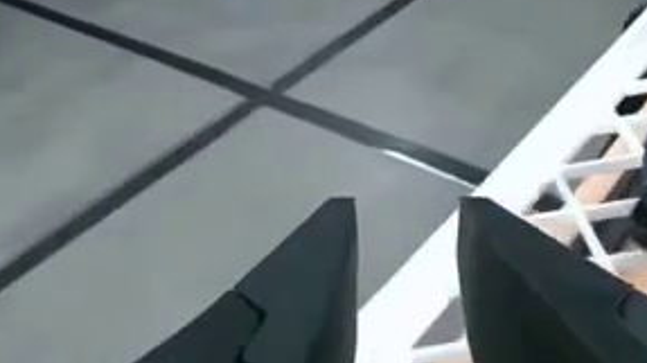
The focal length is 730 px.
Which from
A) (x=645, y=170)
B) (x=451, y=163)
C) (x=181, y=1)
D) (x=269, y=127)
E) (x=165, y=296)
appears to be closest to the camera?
(x=645, y=170)

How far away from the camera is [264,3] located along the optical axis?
9.447 ft

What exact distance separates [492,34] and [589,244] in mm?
2287

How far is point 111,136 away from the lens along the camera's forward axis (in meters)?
2.242

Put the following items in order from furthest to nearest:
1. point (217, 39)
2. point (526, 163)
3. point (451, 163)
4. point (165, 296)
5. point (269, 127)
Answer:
point (217, 39) > point (269, 127) > point (451, 163) > point (165, 296) > point (526, 163)

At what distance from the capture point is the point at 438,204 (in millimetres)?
1808

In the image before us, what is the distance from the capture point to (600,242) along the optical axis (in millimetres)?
254

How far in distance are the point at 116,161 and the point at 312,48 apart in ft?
2.611

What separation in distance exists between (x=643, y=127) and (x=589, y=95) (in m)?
0.028

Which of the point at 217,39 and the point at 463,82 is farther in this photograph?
the point at 217,39

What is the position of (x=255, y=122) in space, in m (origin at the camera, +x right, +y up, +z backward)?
(-0.201, 0.179, -2.197)

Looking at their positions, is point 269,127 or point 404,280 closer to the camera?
point 404,280

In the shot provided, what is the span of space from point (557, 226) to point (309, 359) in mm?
217

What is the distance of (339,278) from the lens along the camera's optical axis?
8.0cm

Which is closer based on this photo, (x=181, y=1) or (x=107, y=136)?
(x=107, y=136)

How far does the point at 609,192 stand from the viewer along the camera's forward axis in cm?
27.1

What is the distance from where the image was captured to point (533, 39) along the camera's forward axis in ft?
7.764

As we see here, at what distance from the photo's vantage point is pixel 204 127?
2.223 metres

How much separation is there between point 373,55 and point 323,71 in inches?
7.10

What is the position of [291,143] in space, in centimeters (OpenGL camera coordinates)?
(-8.8, 11.3, -209.9)

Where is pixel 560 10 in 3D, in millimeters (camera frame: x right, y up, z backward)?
(833, 601, -2495)

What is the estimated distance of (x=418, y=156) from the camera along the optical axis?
1.968m

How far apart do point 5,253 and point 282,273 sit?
1.961m
